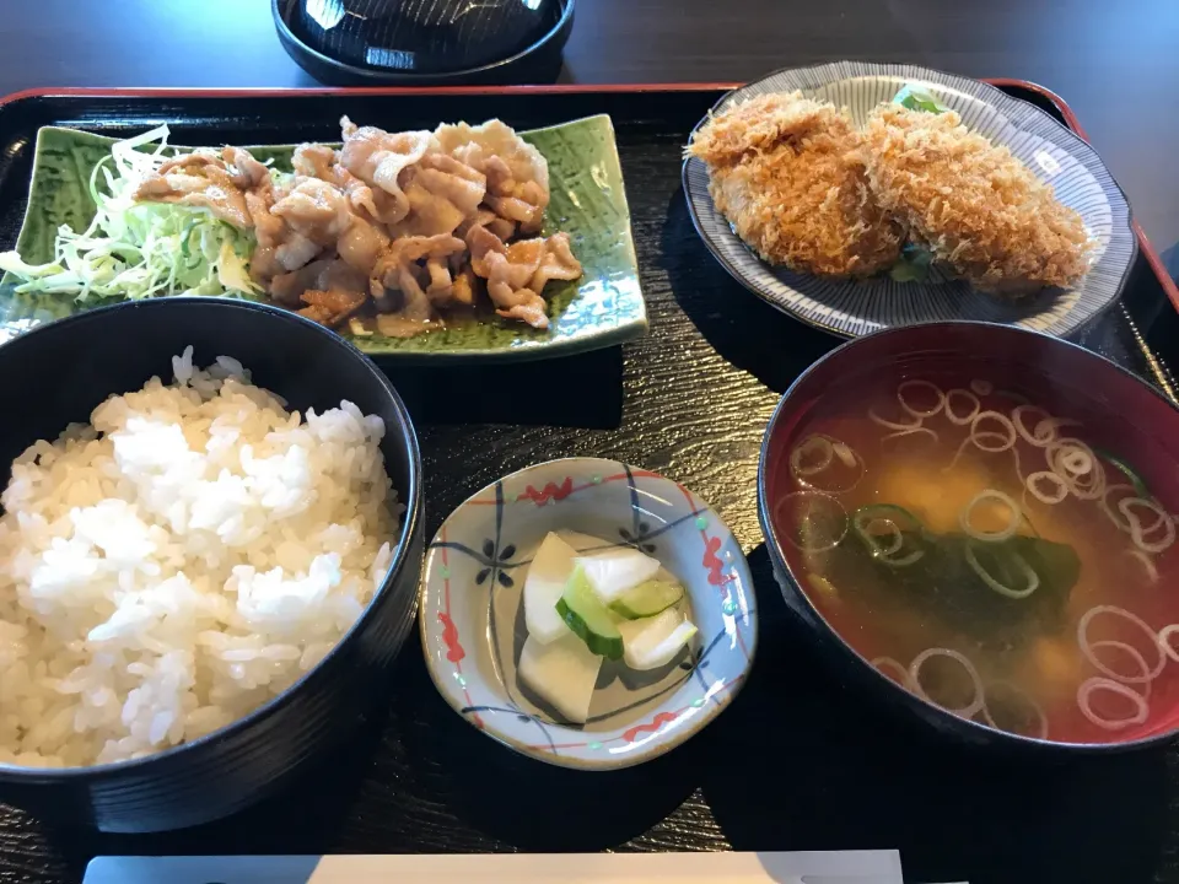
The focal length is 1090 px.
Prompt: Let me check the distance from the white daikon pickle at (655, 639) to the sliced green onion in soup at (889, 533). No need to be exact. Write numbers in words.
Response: Eight centimetres

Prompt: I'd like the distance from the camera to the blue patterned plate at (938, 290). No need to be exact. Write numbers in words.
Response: Forty-three centimetres

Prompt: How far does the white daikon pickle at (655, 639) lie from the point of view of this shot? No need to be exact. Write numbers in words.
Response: Thirty-two centimetres

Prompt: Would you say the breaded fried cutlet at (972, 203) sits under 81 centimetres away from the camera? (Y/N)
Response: Y

